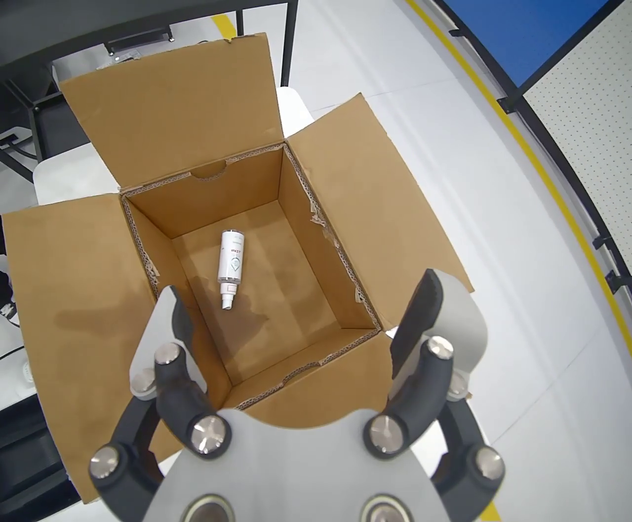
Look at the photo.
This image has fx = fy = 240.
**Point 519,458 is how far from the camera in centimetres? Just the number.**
107.7

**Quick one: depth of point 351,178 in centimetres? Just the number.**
31.1

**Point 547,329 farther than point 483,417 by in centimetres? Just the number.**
18.0

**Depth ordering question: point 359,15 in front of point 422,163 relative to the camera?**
No.

